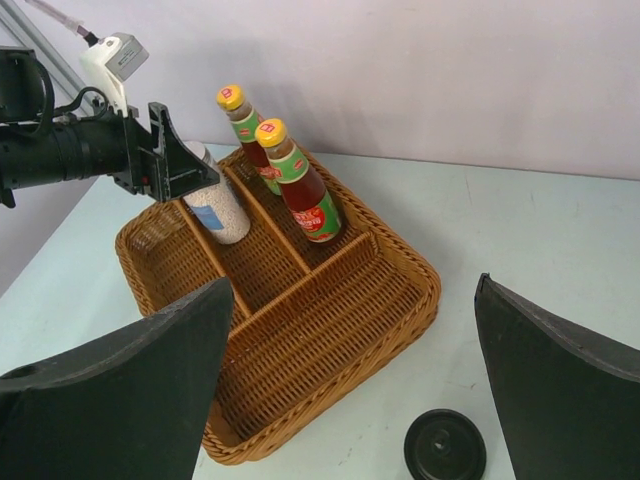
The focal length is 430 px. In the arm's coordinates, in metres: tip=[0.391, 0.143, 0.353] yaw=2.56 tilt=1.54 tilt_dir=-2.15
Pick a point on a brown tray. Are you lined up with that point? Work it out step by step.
Brown tray: at (336, 304)
Where the gripper would land if it went straight down: (423, 439)
Offset right in the image ~ -0.100 m
Offset up in the image ~ 0.182 m
Image right, in the arm's axes = (cos(yaw), sin(yaw)) = (cos(2.56), sin(2.56)) = (-0.836, 0.549)
Image up, in the arm's axes = (-sin(yaw), cos(yaw)) = (-0.549, -0.836)
Move = offset right * image right + offset up * image up = -0.100 * (-0.836, 0.549) + 0.182 * (-0.549, -0.836) = (-0.016, -0.207) m
New position = tip + move = (0.391, 0.143) + (-0.016, -0.207) = (0.375, -0.064) m
Distance to move = sqrt((-0.016)**2 + (-0.207)**2) = 0.208 m
Lined up (within 0.02 m)? 0.208 >= 0.02, so no
